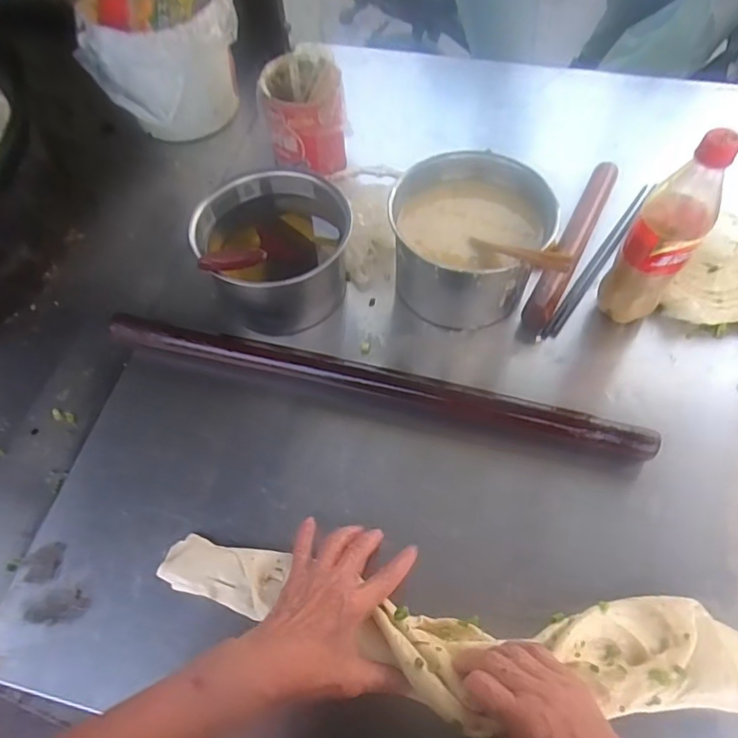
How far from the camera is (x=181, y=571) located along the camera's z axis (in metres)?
0.487

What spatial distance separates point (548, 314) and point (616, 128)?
3.285 feet

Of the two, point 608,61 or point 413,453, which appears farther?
point 608,61

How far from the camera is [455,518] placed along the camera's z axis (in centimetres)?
54.3

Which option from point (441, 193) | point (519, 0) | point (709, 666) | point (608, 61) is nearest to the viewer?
point (709, 666)

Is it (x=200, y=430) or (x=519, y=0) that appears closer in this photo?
(x=200, y=430)

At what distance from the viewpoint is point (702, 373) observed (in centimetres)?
60.1

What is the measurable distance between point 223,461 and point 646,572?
0.432m

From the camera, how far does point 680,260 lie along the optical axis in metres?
0.549

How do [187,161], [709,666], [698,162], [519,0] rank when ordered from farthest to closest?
1. [519,0]
2. [187,161]
3. [698,162]
4. [709,666]

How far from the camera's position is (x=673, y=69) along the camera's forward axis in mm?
1376

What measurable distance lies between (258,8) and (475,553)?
2.843 ft

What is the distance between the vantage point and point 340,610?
0.402m

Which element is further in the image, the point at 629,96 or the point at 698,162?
the point at 629,96

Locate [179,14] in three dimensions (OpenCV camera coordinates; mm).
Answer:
(-242, -448, 724)

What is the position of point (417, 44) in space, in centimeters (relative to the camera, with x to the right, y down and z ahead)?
(14.4, -96.4, 170.2)

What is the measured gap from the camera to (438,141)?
835 millimetres

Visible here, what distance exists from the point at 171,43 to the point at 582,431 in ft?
2.305

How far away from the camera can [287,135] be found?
709 mm

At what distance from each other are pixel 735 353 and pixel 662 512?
22.0 centimetres

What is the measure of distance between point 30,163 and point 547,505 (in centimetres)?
72.9

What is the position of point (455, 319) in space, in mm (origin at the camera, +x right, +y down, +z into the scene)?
(100, -55, 635)

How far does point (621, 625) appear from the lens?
442 millimetres
